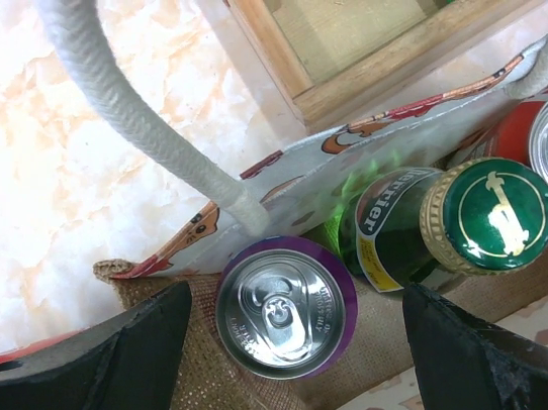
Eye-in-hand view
### What is the distance between the camera and the purple aluminium drink can? Answer in inches.
6.3 inches

### Compute the lateral displacement of the purple aluminium drink can from the center of the fingertips. Answer in inches.
left by 0.2 inches

### whats the distance gripper tips -> the white handle at [72, 24]
Answer in inches.
4.3 inches

